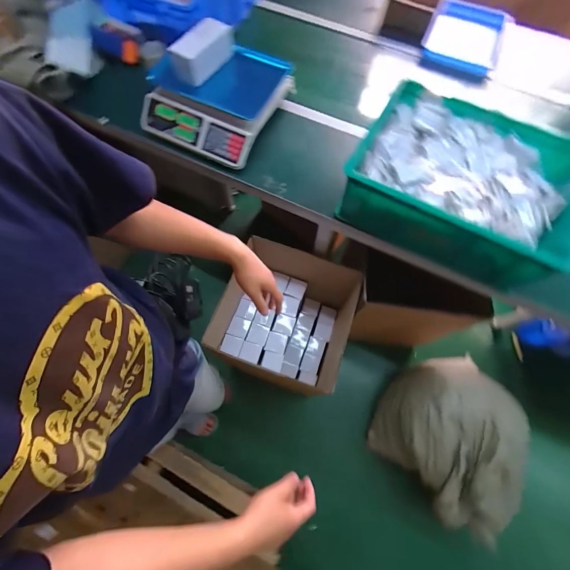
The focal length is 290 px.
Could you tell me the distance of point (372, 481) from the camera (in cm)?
119.4

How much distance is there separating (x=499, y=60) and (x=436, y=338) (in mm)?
1068

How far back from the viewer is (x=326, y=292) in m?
1.215

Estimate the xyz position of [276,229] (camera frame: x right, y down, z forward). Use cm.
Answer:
(-5.1, -32.1, 170.3)

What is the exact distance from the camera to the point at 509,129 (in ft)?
2.294

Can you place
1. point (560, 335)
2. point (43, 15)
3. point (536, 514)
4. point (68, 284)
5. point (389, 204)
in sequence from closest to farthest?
1. point (68, 284)
2. point (389, 204)
3. point (43, 15)
4. point (560, 335)
5. point (536, 514)

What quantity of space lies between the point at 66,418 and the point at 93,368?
47 millimetres

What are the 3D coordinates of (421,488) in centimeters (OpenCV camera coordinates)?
(51.3, 76.8, 110.4)

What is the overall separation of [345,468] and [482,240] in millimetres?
1095

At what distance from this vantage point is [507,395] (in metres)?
1.103

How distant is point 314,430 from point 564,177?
1.241 m

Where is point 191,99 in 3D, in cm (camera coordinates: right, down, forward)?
(-25.8, -51.0, 80.5)

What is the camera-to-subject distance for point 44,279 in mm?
218

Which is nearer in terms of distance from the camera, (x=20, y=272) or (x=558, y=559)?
(x=20, y=272)

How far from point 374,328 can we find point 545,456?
1.608 meters

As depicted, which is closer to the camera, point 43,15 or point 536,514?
point 43,15

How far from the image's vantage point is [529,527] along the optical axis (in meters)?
1.662

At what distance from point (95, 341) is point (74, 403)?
0.057 meters

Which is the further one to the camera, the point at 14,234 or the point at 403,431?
the point at 403,431

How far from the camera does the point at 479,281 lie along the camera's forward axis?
71.0cm

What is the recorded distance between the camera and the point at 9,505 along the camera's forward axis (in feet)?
0.707

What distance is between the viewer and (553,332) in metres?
1.370

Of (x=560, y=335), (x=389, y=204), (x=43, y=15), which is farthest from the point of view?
(x=560, y=335)
